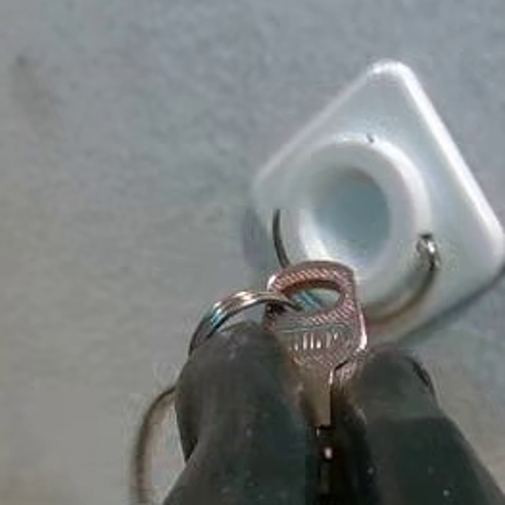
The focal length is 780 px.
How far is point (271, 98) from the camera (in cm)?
16.0
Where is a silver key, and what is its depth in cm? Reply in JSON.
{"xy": [323, 335], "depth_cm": 12.3}
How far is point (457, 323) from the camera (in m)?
0.142
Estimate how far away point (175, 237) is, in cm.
18.6
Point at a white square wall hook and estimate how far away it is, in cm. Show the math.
Position in the image: (371, 189)
Edge pixels: (318, 114), (434, 317)
Span in the image = √((434 - 318)² + (317 - 114)²) = 234 px
Physical span ≈ 4.4 cm
Distance from the camera = focal length × physical span / span in the image = 780 × 4.4 / 234 = 14.7 cm
